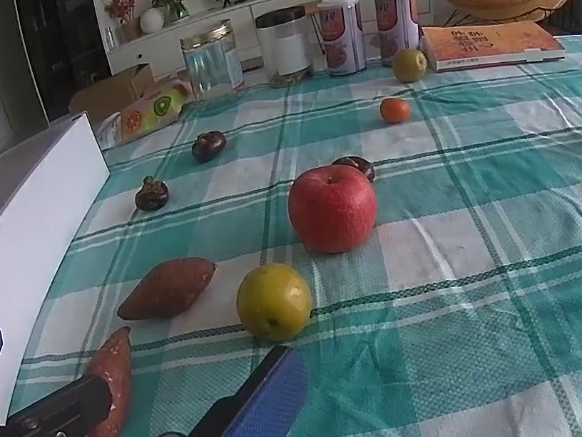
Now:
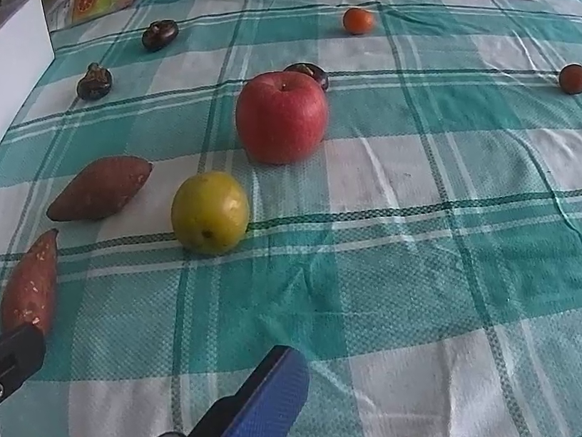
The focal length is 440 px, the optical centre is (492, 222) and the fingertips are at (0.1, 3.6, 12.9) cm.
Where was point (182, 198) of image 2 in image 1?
[245, 289]
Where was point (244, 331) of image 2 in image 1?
[316, 408]
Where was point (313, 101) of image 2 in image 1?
[359, 189]
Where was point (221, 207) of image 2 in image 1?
[283, 295]
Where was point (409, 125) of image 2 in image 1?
[457, 200]
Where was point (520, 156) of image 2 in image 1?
[567, 212]
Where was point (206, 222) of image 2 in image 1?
[270, 309]
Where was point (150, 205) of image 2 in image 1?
[218, 300]
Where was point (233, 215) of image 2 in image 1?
[295, 301]
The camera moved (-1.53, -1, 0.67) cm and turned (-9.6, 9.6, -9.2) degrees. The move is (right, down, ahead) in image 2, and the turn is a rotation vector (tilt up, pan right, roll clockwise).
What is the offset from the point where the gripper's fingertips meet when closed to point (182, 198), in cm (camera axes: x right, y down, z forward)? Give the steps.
In image 1: (245, 289)
Lens distortion: too large to triangulate
Estimated depth ~ 20.9 cm
Right of the camera ~ -17.9 cm
Down from the camera ~ -1.4 cm
Offset = (right, down, depth) - fingertips = (-17.9, -1.4, 20.9) - (0.1, 3.6, 12.9) = (-18.0, -5.0, 8.0) cm
Would the fingertips close on that exact spot? no
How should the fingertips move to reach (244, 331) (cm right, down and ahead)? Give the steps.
In image 1: (316, 408)
Lens distortion: too large to triangulate
Estimated depth ~ 20.6 cm
Right of the camera ~ -13.4 cm
Down from the camera ~ 5.9 cm
Offset = (right, down, depth) - fingertips = (-13.4, 5.9, 20.6) - (0.1, 3.6, 12.9) = (-13.5, 2.3, 7.7) cm
Would the fingertips close on that exact spot? no
